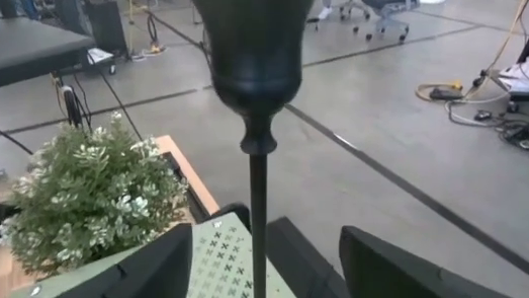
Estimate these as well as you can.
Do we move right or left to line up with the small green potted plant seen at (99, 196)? left
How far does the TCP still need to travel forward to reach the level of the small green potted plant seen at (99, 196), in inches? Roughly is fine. 7
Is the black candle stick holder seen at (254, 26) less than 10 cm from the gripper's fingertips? yes
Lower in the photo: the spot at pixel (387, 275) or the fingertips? the spot at pixel (387, 275)
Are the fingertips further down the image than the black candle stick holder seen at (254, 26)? yes
